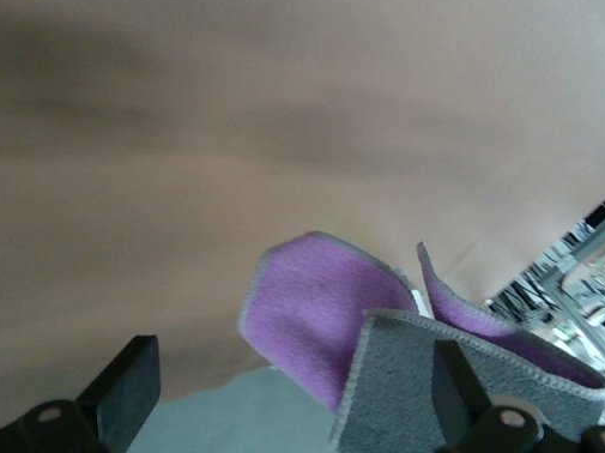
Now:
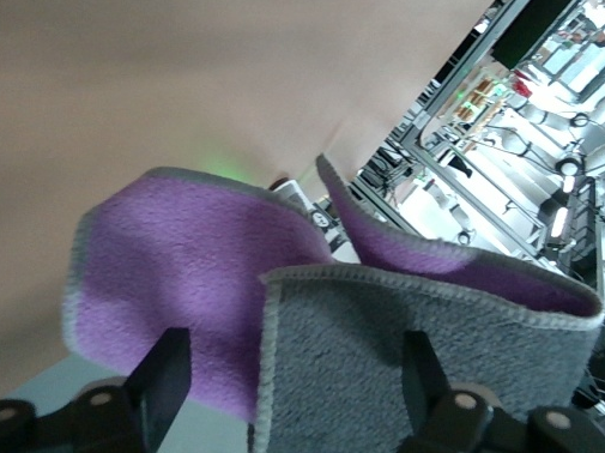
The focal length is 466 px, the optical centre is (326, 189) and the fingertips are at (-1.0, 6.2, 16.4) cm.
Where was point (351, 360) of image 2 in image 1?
[412, 382]
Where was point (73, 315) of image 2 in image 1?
[246, 308]
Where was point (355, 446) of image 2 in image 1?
[404, 450]
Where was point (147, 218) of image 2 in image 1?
[302, 260]
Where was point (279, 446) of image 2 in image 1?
[352, 430]
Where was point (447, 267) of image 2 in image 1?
[491, 332]
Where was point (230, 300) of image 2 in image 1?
[341, 326]
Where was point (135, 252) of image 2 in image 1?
[290, 279]
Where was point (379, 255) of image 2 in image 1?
[445, 315]
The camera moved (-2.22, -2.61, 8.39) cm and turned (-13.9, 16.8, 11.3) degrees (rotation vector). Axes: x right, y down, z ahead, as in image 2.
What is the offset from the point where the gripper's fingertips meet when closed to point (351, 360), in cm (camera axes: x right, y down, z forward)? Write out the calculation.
Same point in image 1: (412, 382)
Lens distortion: small
With the camera's turn undone = (412, 382) rotated by (13.9, -16.8, -11.3) degrees = (296, 252)
Disparity in y = 252 - 360 = -108 px
Pixels from centre = 252 - 189 = 63 px
Depth = (focal length · move down - pixels from centre · move ahead) / disparity = (466 · (-2.61) - 63 · 8.39) / (-108) = (-1216.26 - 528.57) / (-108) = -1744.83 / (-108) = 16.2 cm
Right of the camera = (x - centre x) · depth / focal length = (351 - 326) · 16.2 / 466 = 0.9 cm
Down from the camera = (y - centre y) · depth / focal length = (360 - 189) · 16.2 / 466 = 5.9 cm
From the fingertips = (right, down, depth) - fingertips = (0.9, 5.9, 16.2) - (-1.0, 6.2, 16.4) = (1.9, -0.3, -0.2) cm
If I closed now, would that point be between the fingertips? yes
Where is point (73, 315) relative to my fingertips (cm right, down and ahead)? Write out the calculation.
Same point in image 1: (246, 308)
Lens distortion: small
With the camera's turn undone = (246, 308) rotated by (13.9, -16.8, -11.3) degrees = (116, 226)
Disparity in y = 226 - 315 = -89 px
Pixels from centre = 226 - 189 = 37 px
Depth = (focal length · move down - pixels from centre · move ahead) / disparity = (466 · (-2.61) - 37 · 8.39) / (-89) = (-1216.26 - 310.43) / (-89) = -1526.69 / (-89) = 17.2 cm
Right of the camera = (x - centre x) · depth / focal length = (73 - 326) · 17.2 / 466 = -9.3 cm
Down from the camera = (y - centre y) · depth / focal length = (315 - 189) · 17.2 / 466 = 4.7 cm
From the fingertips = (right, down, depth) - fingertips = (-9.3, 4.7, 17.2) - (-1.0, 6.2, 16.4) = (-8.3, -1.5, 0.8) cm
If I closed now, would that point be between the fingertips? no
